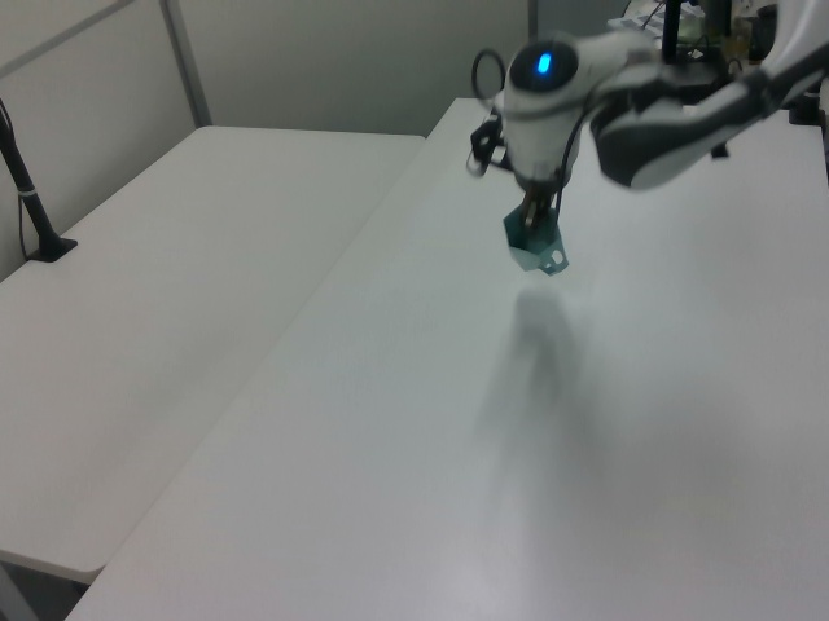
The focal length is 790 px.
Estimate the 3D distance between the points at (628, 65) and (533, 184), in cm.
20.3
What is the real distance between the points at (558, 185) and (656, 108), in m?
0.206
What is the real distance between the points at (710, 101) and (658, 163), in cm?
7.7
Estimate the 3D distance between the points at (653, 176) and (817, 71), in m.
0.180
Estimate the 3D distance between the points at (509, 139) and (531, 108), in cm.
9.9
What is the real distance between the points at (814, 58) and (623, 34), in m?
0.188
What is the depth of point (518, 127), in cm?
86.1
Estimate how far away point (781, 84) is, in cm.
76.7
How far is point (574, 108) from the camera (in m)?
0.832
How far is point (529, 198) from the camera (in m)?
1.023
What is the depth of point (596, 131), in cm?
84.4
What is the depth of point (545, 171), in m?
0.934
